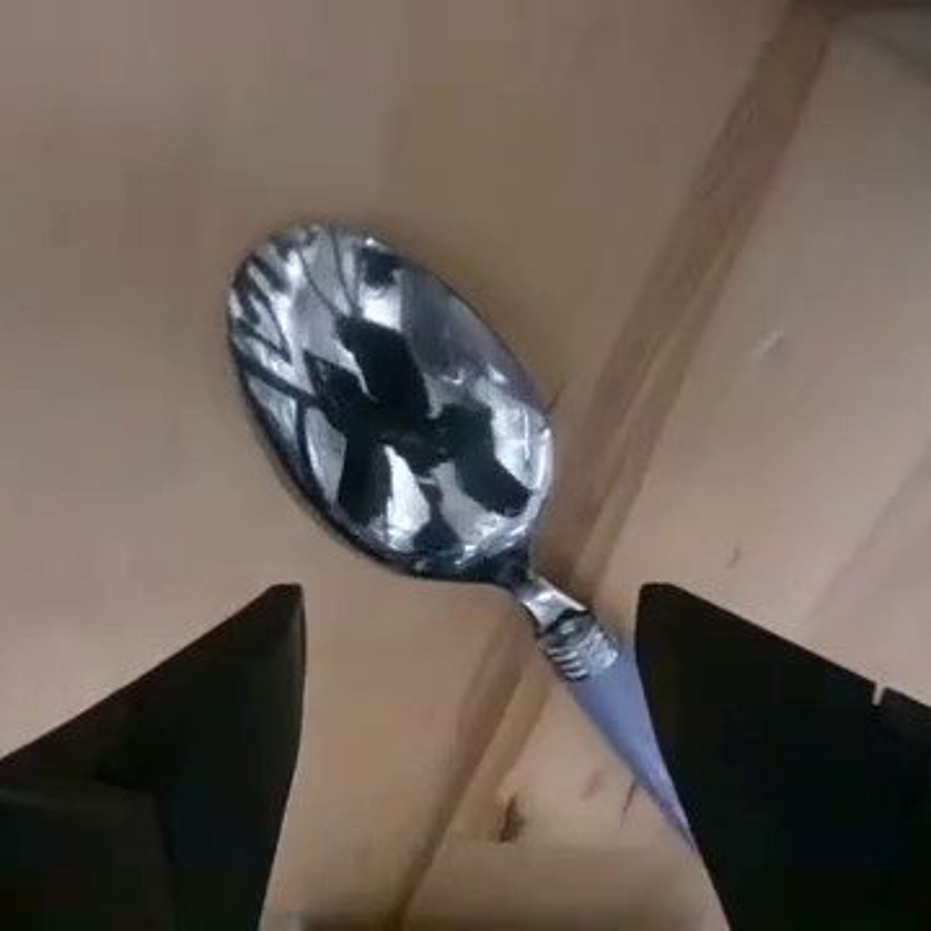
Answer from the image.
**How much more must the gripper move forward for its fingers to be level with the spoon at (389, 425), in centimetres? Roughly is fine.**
1 cm.

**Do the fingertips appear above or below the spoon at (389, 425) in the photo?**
Below.

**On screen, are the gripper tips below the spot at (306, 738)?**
No.

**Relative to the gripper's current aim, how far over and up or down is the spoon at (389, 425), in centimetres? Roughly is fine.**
Left: 1 cm / up: 2 cm.

